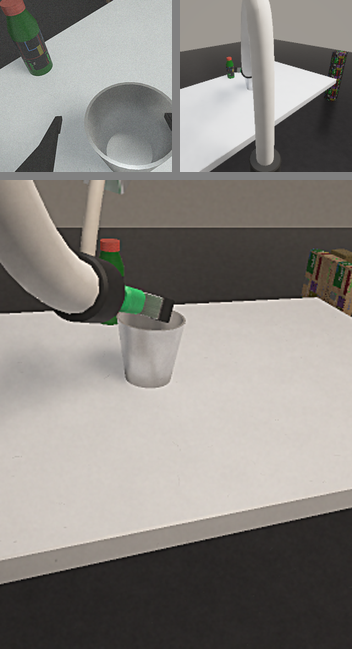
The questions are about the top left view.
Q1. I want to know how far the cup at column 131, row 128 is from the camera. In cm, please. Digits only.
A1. 25.2

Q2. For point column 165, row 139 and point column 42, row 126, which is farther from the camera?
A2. point column 42, row 126

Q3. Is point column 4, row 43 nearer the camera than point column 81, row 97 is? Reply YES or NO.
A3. NO

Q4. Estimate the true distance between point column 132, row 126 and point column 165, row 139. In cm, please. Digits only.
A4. 5.6

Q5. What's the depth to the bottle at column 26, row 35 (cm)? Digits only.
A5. 28.0

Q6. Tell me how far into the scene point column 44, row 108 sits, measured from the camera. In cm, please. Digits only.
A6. 30.1

